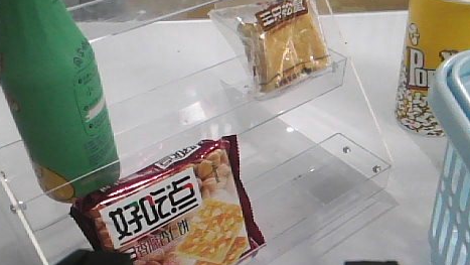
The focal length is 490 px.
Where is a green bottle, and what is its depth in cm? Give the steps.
Pixel: (44, 63)
Edges: (2, 87), (92, 54)
Size in the image = √((92 - 2)² + (87 - 54)²) = 96 px
True size ≈ 6.3 cm
Depth = focal length · true size / size in the image = 490 · 6.3 / 96 = 32.2 cm
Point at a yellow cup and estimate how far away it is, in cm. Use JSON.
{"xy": [465, 1], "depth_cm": 48.7}
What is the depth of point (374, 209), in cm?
52.5
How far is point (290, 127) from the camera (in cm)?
63.8
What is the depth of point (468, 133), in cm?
31.7
